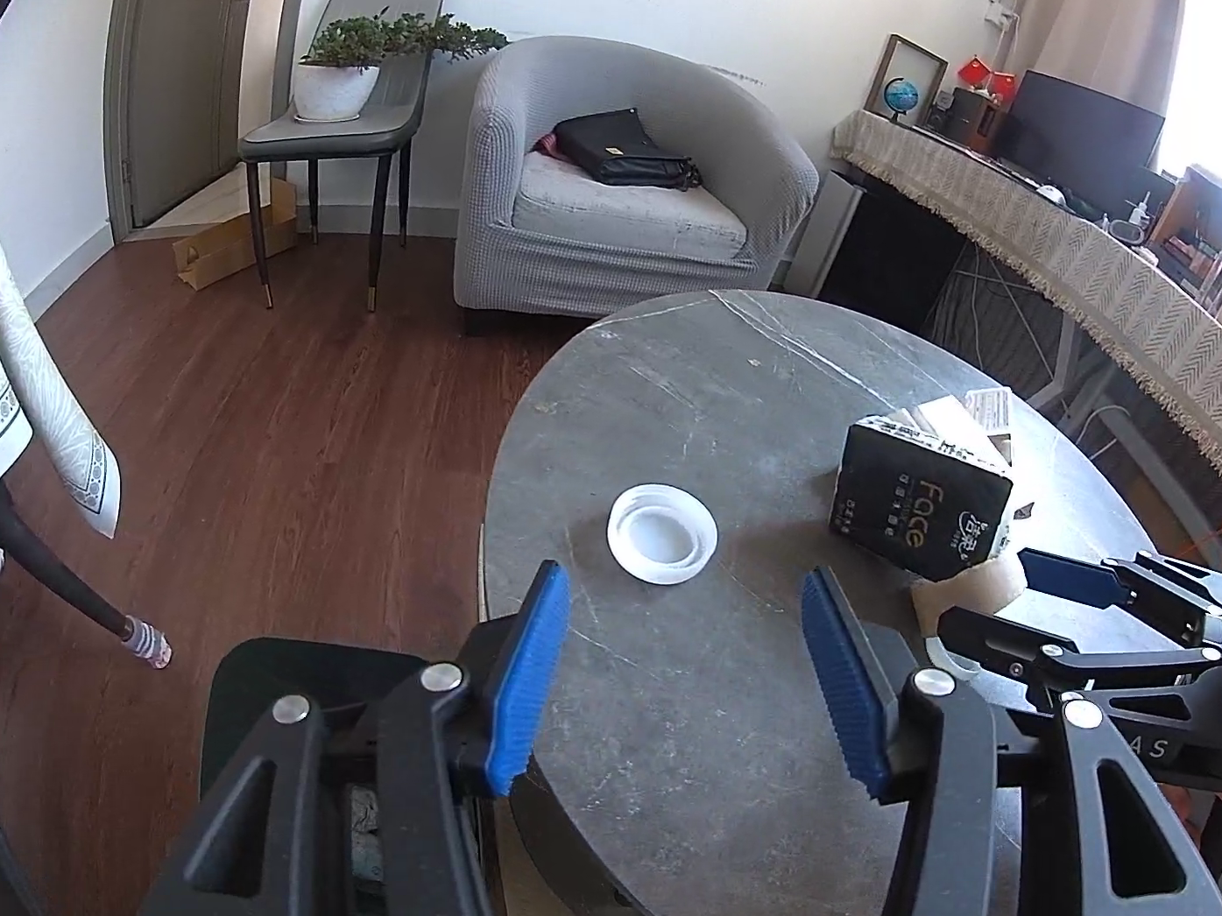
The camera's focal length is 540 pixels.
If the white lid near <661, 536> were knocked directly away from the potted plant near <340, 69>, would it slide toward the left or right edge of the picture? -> Right
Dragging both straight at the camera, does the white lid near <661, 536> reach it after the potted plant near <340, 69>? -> No
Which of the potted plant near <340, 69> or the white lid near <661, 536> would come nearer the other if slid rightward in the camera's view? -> The potted plant
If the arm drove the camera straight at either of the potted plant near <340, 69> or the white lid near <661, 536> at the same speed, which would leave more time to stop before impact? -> The potted plant
